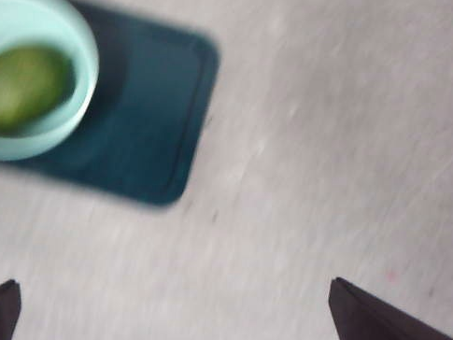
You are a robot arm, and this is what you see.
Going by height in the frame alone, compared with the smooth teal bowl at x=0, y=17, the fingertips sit lower.
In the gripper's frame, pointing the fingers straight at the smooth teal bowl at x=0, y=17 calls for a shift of 13 centimeters left and 8 centimeters up.
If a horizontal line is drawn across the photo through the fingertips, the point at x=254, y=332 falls below it.
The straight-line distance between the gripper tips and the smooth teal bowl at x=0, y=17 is 28 centimeters.
